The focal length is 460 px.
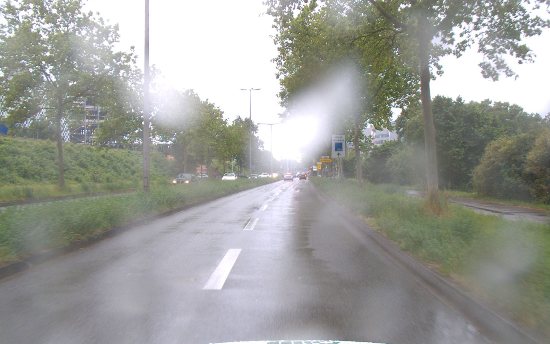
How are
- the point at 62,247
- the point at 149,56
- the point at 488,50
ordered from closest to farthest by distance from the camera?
the point at 62,247, the point at 488,50, the point at 149,56

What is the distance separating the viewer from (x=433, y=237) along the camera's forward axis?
7.79 metres

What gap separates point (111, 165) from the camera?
2768 inches

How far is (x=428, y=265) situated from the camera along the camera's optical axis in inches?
273

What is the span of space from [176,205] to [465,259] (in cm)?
1236

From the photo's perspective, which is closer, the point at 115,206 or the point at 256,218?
the point at 115,206

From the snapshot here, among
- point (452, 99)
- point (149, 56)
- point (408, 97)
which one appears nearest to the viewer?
point (149, 56)

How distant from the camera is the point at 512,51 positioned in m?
12.7

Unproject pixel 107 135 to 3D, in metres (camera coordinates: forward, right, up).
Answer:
(41.40, -15.36, 2.91)

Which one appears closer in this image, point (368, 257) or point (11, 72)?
point (368, 257)

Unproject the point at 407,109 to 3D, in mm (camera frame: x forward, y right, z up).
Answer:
(28874, 7970, 3536)

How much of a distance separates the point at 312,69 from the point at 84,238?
19.9 metres

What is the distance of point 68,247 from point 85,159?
57.8m

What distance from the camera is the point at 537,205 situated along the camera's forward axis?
18.7 meters

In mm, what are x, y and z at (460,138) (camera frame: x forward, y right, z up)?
(31732, 12398, 2010)

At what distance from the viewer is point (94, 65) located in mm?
24687

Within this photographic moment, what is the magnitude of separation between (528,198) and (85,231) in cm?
1980

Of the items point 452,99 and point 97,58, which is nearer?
point 97,58

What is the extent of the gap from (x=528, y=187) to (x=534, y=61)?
10.6 metres

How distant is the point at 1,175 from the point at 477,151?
40.4 meters

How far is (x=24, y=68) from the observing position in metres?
28.4

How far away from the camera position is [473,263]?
6.03 metres

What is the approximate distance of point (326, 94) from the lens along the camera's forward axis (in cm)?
2645
